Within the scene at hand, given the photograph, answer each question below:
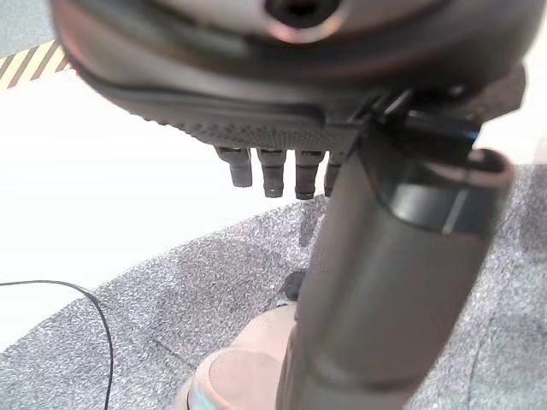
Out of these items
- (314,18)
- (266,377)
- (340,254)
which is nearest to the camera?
(314,18)

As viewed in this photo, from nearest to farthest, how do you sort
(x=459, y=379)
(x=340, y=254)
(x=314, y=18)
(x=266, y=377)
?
1. (x=314, y=18)
2. (x=340, y=254)
3. (x=266, y=377)
4. (x=459, y=379)

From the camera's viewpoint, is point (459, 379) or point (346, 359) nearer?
point (346, 359)

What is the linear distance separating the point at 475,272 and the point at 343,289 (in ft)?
0.097

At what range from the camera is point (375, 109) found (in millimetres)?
59

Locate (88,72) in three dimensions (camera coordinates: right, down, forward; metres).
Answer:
(-0.040, -0.029, 0.054)

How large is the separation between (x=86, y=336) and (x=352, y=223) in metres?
0.637

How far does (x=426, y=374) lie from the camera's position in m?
0.070

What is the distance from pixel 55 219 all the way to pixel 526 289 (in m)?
0.894

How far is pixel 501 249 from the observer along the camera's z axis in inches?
18.22

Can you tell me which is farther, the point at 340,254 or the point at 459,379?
the point at 459,379

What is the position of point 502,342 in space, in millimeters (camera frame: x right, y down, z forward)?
(384, 228, 455)

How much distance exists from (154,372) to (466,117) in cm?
61.0

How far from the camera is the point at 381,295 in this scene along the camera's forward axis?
61mm

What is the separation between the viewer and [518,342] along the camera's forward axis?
17.87 inches

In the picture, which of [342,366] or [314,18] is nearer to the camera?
[314,18]

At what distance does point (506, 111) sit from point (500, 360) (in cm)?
58.1

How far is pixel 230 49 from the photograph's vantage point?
0.047 metres

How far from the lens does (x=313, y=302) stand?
0.077 meters

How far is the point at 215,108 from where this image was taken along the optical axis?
6.0 centimetres

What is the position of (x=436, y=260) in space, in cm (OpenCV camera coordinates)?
(3.2, 1.0, 5.6)

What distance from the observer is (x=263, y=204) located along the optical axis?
50.1 cm

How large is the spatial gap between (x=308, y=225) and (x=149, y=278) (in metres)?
0.323
